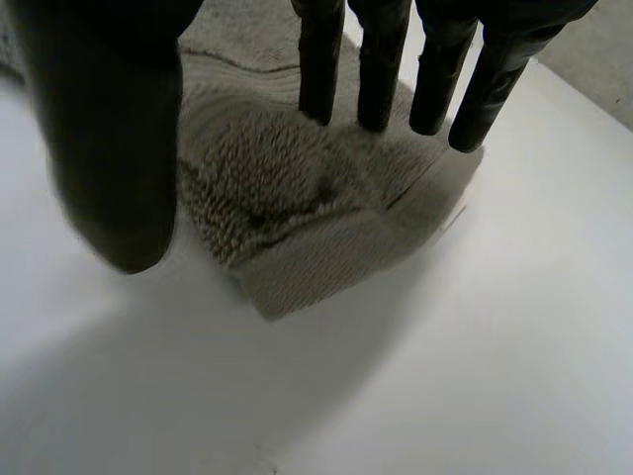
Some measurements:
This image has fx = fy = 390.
### How much distance separates the camera from the spot at [574, 92] (centimeters)?
52.3cm

### distance camera the spot at [583, 115]
Give it in centimeters.
49.2cm

### ok so the spot at [529, 146] and the spot at [579, 91], which one is further away from the camera in this shot
The spot at [579, 91]

### Compute the norm of the vector from the spot at [526, 139] to the spot at [631, 112]. Give it in centimeters.
24.2cm

### What's the range from the camera to the spot at [631, 112] (centimeters)?
52.3cm

